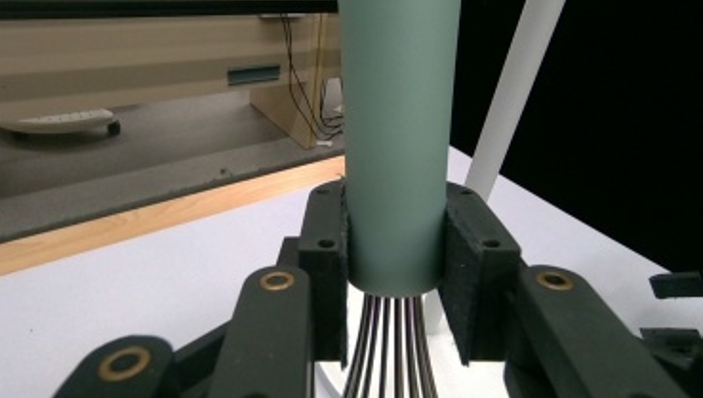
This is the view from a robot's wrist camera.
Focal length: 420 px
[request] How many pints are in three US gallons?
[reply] 24 pints
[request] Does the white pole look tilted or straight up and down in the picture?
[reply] Tilted
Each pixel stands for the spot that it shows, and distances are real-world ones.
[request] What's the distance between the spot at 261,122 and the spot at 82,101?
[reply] about 0.87 meters
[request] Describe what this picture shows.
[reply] A black two-fingered gripper grasps the pale green handle of a whisk-like tool above a white table, with a beige desk and grey floor in the background.
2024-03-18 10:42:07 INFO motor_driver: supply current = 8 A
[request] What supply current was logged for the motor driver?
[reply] The logged supply current was 8 A.
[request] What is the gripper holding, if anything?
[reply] It is holding a pale green handle with thin metal wires coming out of the bottom, like a whisk.
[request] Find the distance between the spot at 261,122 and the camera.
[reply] about 2.02 meters
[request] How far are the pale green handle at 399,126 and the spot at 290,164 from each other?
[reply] about 1.69 meters
